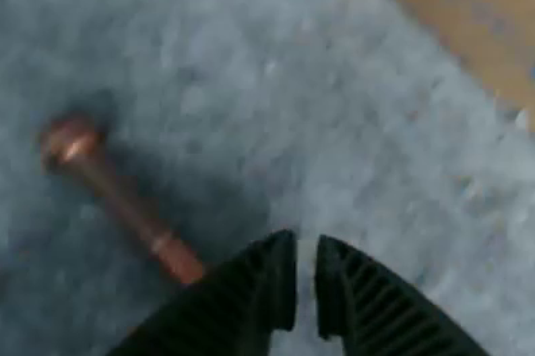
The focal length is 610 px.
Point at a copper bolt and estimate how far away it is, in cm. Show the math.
Pixel: (72, 139)
Edges: (53, 123), (171, 274)
Size in pixels = sqrt((171 - 53)**2 + (274 - 123)**2) = 192 px
True size ~ 5.2 cm
Depth = focal length * true size / size in pixels = 610 * 5.2 / 192 = 16.5 cm
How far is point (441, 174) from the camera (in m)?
0.212
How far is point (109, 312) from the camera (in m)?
0.156
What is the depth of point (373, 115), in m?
0.215
